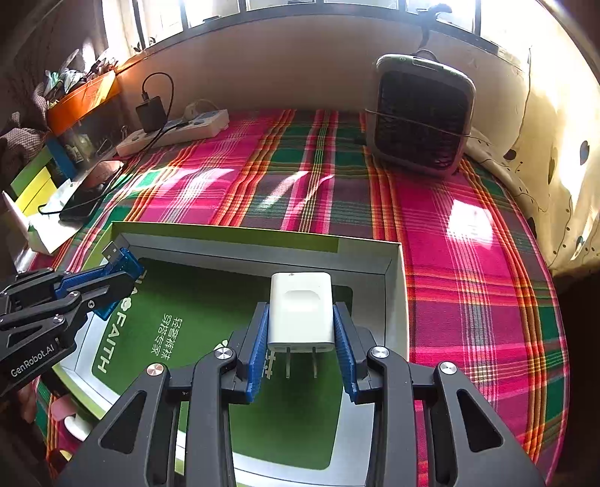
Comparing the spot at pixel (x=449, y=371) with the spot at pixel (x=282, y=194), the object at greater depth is the spot at pixel (x=282, y=194).
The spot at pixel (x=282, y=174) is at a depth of 9.4 inches.
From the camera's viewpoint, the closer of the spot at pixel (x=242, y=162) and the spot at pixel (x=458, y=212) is the spot at pixel (x=458, y=212).
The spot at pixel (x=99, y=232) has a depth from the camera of 8.2 inches.
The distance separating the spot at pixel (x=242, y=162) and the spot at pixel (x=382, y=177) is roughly 6.6 inches.
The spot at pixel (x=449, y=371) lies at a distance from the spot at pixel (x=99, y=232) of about 13.5 inches.
